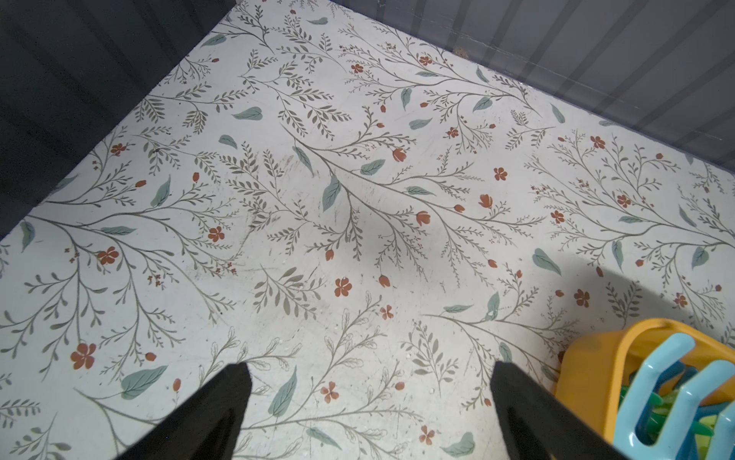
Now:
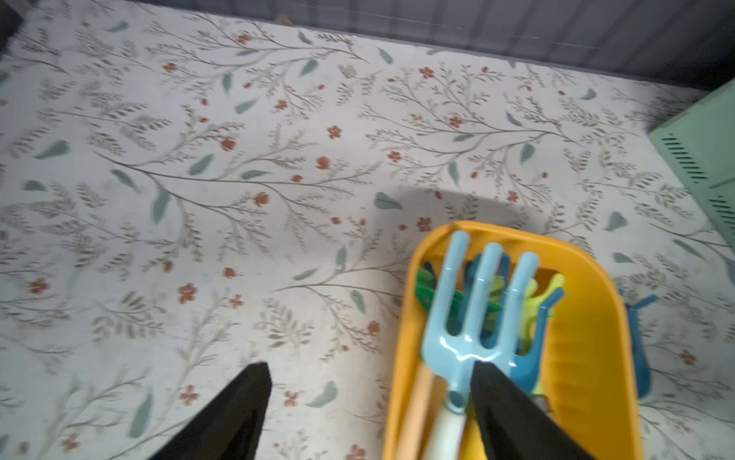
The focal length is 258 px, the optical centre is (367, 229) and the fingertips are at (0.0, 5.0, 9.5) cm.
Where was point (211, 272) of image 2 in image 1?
[368, 275]
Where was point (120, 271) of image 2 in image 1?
[286, 244]
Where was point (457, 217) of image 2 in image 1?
[619, 303]
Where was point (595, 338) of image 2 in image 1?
out of view
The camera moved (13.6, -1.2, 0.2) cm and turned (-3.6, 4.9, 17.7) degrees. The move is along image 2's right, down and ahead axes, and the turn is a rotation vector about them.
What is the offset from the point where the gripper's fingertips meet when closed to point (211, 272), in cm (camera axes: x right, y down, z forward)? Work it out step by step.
In image 1: (368, 275)
Lens distortion: small
Corrected for the turn = (368, 275) rotated by (3.6, -4.9, -17.7) degrees = (358, 260)
Parallax in x = 358 - 211 = 147 px
Pixels from centre = 358 - 367 = -9 px
Depth = (focal length * move right - pixels from centre * move ahead) / parallax = (258 * 13.6 - (-9) * 0.2) / 147 = (3508.8 - (-1.8)) / 147 = 3510.6 / 147 = 23.9 cm
Right of the camera: about -14.4 cm
Down from the camera: about 3.7 cm
From the fingertips = (right, down, depth) - fingertips = (-14.4, 3.7, 23.9) - (0.0, 5.0, 9.5) = (-14.4, -1.3, 14.4) cm
If I closed now, would that point be between the fingertips? no
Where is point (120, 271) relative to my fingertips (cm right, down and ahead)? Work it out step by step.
In image 1: (286, 244)
Lens distortion: small
Corrected for the turn = (286, 244) rotated by (3.6, -4.9, -17.7) degrees = (268, 256)
Parallax in x = 268 - 120 = 148 px
Pixels from centre = 268 - 367 = -99 px
Depth = (focal length * move right - pixels from centre * move ahead) / parallax = (258 * 13.6 - (-99) * 0.2) / 148 = (3508.8 - (-19.8)) / 148 = 3528.6 / 148 = 23.8 cm
Right of the camera: about -22.9 cm
Down from the camera: about 3.6 cm
From the fingertips = (right, down, depth) - fingertips = (-22.9, 3.6, 23.8) - (0.0, 5.0, 9.5) = (-22.9, -1.4, 14.3) cm
If I closed now, would that point be between the fingertips? no
